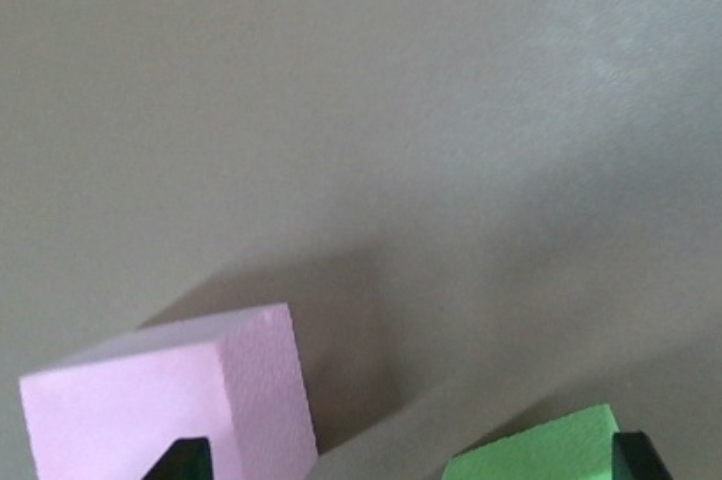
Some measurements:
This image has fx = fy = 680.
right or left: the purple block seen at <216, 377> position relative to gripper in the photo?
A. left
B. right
A
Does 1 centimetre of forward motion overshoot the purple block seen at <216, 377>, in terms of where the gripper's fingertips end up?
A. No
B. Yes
A
